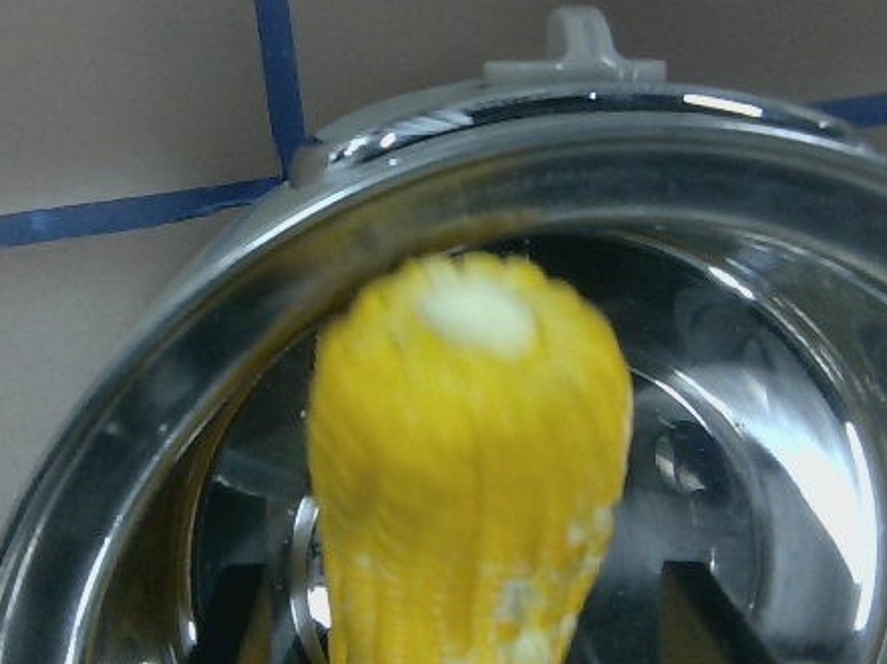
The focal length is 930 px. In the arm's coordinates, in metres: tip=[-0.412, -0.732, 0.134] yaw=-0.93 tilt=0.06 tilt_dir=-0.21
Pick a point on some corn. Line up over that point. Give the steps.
Corn: pixel (469, 415)
Spot straight below the gripper: (453, 583)
Gap right in the image ≈ 0.002 m
Gap up in the image ≈ 0.032 m
Image right, in the arm's axes = (cos(yaw), sin(yaw)) = (cos(-0.93), sin(-0.93)) = (0.598, -0.802)
Image up, in the arm's axes = (-sin(yaw), cos(yaw)) = (0.802, 0.598)
Move = gap right · image right + gap up · image up = 0.002 · (0.598, -0.802) + 0.032 · (0.802, 0.598) = (0.027, 0.018) m
Target = tip + move = (-0.412, -0.732) + (0.027, 0.018) = (-0.385, -0.714) m
Length of the move = √(0.027² + 0.018²) = 0.032 m
Lined up before moving (within 0.02 m)? 0.032 ≥ 0.02, so no
